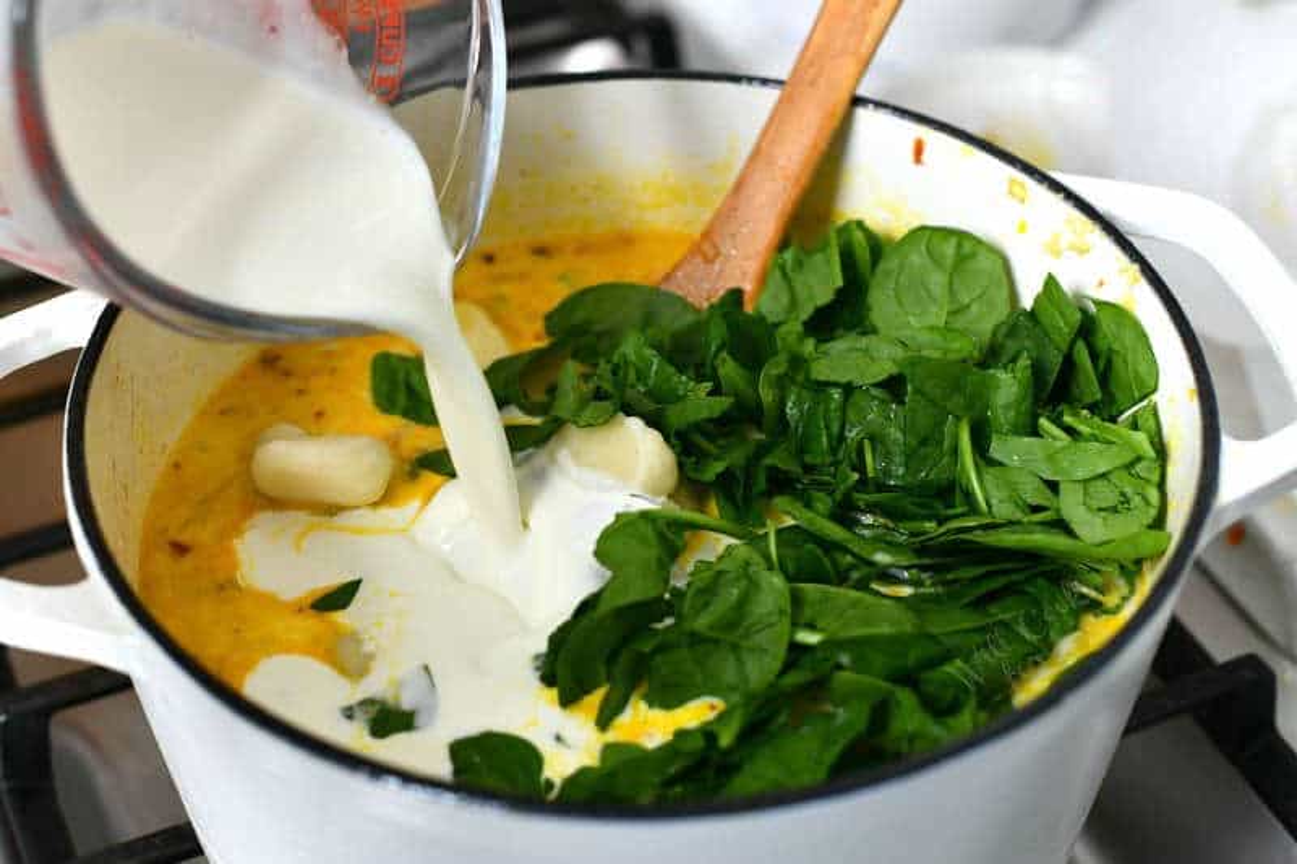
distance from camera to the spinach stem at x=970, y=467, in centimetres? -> Around 52.1 cm.
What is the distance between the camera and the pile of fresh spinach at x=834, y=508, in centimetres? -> Somewhere near 52.6 cm.
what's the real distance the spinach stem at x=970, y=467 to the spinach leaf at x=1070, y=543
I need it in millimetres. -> My estimate is 33 mm.
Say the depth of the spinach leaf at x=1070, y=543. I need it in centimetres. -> Looks like 49.9 cm.
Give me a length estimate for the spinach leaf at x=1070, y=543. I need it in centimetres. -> Roughly 4.3 cm.
